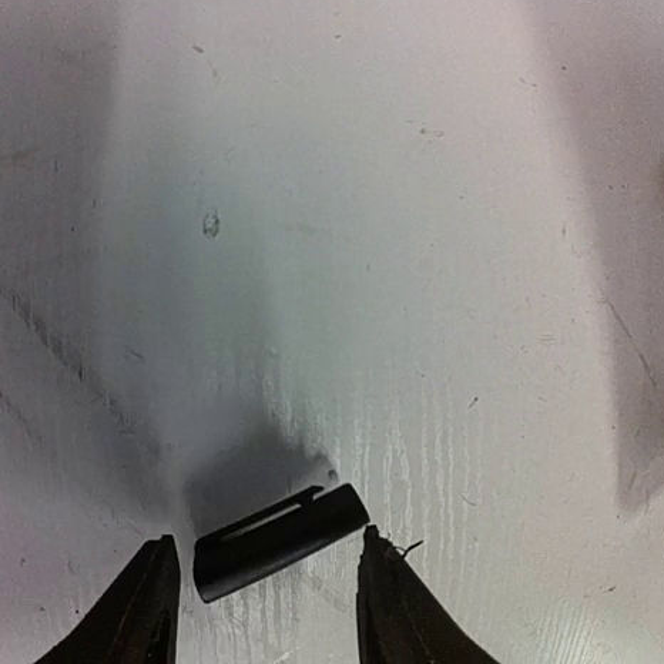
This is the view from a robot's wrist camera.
Q1. How far is the short black marker cap from where the fingertips are? (in centimetres) Number only.
A1. 0.6

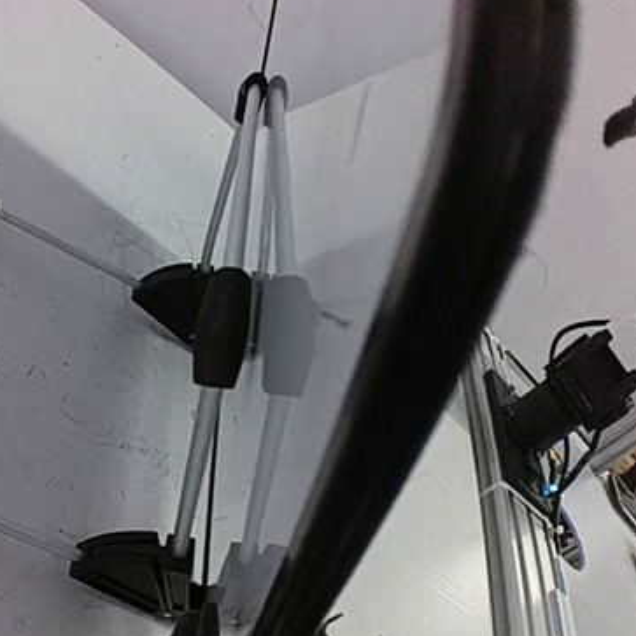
Q2. How far is the whiteboard at (507, 179) from where the fingertips are? (in centimetres) Number only.
A2. 8.8

